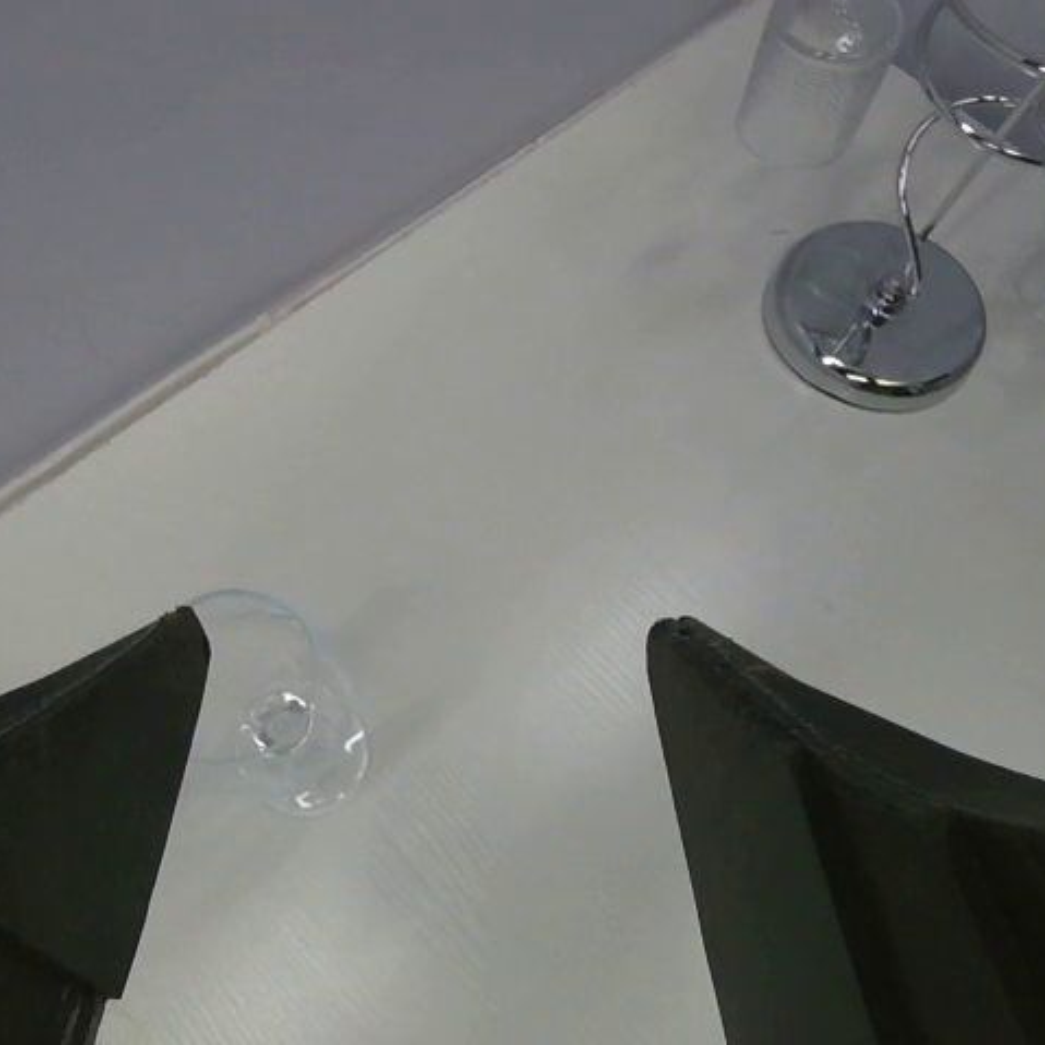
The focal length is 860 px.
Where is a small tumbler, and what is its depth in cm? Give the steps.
Position in the image: (825, 51)
Edge pixels: (755, 55), (873, 95)
Apparent span = √((873 − 755)² + (95 − 55)²) = 125 px
True span ≈ 6.6 cm
Depth = focal length × true span ÷ apparent span = 860 × 6.6 ÷ 125 = 45.4 cm
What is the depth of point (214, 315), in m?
0.561
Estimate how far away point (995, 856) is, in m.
0.059
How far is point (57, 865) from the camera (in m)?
0.101
